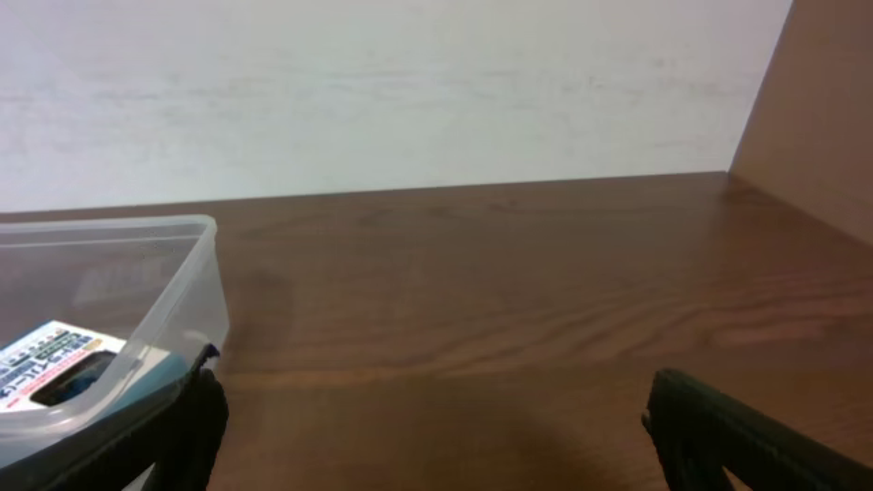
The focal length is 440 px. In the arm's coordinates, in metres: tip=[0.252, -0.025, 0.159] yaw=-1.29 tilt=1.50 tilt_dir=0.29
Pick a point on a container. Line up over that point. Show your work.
Container: pixel (116, 277)
Going straight down, the gripper lands: below the image
Offset right in the image ≈ -0.265 m
Offset up in the image ≈ 0.233 m
Image right, in the arm's axes = (cos(yaw), sin(yaw)) = (cos(-1.29), sin(-1.29)) = (0.277, -0.961)
Image up, in the arm's axes = (-sin(yaw), cos(yaw)) = (0.961, 0.277)
Move = offset right · image right + offset up · image up = -0.265 · (0.277, -0.961) + 0.233 · (0.961, 0.277) = (0.151, 0.319) m
Goal = tip + move = (0.252, -0.025) + (0.151, 0.319) = (0.403, 0.294) m
Length of the move = √(0.151² + 0.319²) = 0.353 m
Lined up to begin with (within 0.02 m)? 0.353 ≥ 0.02, so no
